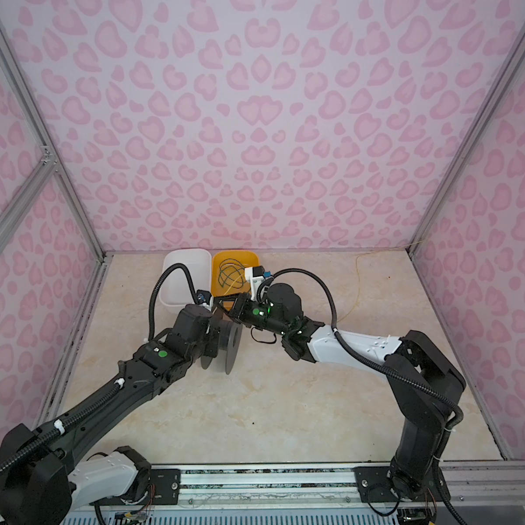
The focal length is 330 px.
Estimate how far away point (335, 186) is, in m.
1.06
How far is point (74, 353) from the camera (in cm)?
99.4
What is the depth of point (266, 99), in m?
0.87
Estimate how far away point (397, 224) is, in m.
1.18
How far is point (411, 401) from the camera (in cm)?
49.4
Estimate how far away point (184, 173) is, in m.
1.02
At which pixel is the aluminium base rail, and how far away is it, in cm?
(504, 491), 74.4 cm
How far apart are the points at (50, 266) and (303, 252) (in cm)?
84.9
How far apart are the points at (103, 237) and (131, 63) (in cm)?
60.3
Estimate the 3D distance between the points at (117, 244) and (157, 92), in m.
0.58
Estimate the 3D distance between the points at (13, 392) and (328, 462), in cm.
79.7
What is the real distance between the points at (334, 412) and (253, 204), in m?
0.69
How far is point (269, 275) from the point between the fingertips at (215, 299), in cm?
15.0
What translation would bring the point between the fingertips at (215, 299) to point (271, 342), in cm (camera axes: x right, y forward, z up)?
13.7, -4.4, -10.0
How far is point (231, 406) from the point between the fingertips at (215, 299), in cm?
29.5
